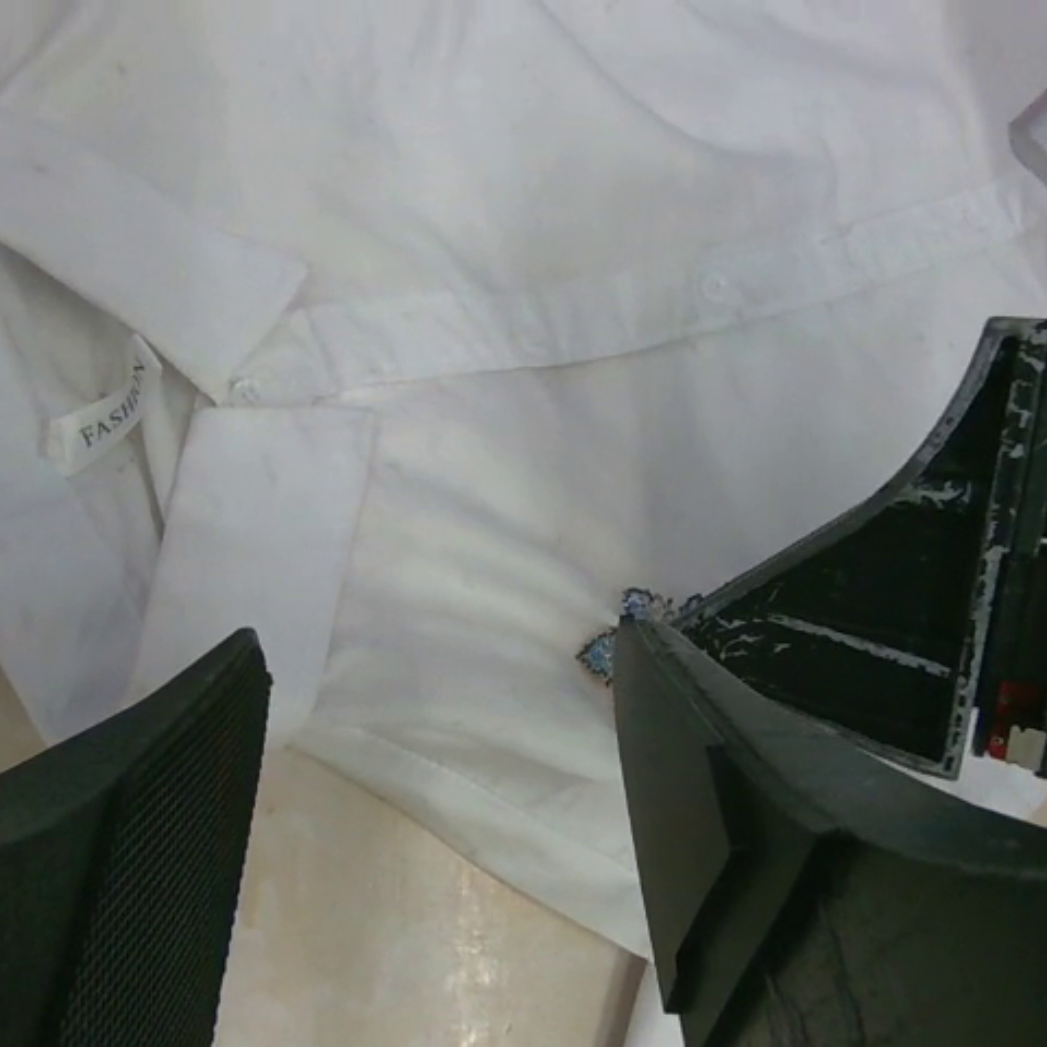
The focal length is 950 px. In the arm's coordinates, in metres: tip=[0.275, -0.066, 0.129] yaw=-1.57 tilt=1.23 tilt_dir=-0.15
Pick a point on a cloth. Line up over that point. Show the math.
Cloth: pixel (561, 262)
Spot straight below the gripper: (287, 728)
Error right in the picture ≈ 0.083 m
Error up in the picture ≈ 0.159 m
Picture right, in the arm's axes = (cos(yaw), sin(yaw)) = (cos(-1.57), sin(-1.57)) = (0.001, -1.000)
Picture up, in the arm's axes = (-sin(yaw), cos(yaw)) = (1.000, 0.001)
Move = error right × picture right + error up × picture up = 0.083 × (0.001, -1.000) + 0.159 × (1.000, 0.001) = (0.159, -0.083) m
Goal = tip + move = (0.275, -0.066) + (0.159, -0.083) = (0.434, -0.149) m
Length of the move = √(0.159² + (-0.083)²) = 0.179 m
Lined up before moving (within 0.02 m)? 0.179 ≥ 0.02, so no
